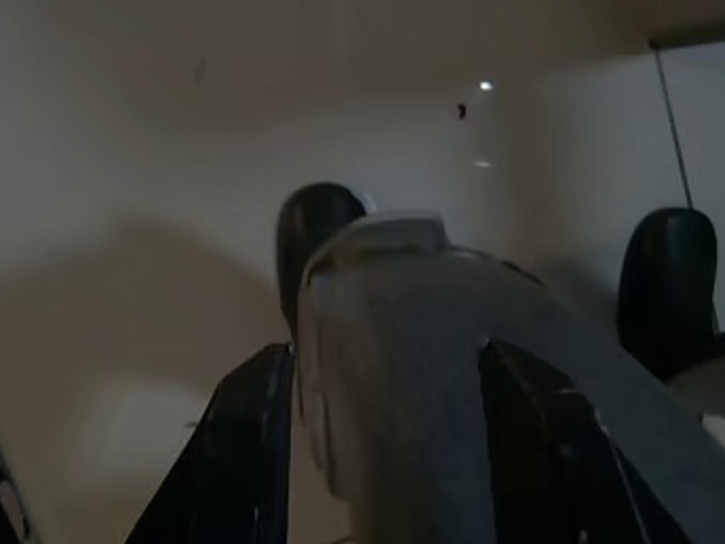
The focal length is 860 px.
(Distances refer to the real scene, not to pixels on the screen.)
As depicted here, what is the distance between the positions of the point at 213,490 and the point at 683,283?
1.960ft

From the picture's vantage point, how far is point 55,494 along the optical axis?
0.61 metres

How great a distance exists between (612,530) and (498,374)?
0.03 meters

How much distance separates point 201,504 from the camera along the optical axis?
0.08 meters

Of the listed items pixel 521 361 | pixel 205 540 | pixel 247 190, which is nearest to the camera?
pixel 205 540

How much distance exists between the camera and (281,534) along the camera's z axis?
0.09 m

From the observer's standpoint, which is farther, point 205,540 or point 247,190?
point 247,190

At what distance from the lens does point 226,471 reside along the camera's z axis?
8.3 centimetres

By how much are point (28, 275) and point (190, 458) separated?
0.55 meters

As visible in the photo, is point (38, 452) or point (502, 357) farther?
point (38, 452)

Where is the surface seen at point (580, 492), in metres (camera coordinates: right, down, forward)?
(0.020, 0.021, 0.081)

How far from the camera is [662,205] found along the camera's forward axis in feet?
2.15

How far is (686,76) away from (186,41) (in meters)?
0.36

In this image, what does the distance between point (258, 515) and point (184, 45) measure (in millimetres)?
541

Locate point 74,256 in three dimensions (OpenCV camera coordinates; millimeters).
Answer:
(-199, -11, 589)

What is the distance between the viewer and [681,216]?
640mm

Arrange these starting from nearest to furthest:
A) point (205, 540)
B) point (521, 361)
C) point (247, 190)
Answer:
point (205, 540)
point (521, 361)
point (247, 190)

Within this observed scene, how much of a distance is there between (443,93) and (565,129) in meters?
0.10

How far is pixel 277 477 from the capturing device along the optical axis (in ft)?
0.29

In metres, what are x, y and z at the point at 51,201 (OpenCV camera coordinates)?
(-0.212, -0.048, 0.581)

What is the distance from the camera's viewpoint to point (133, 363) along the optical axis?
23.89 inches

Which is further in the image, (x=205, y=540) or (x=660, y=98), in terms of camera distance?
(x=660, y=98)

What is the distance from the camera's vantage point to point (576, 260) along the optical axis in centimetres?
65.1
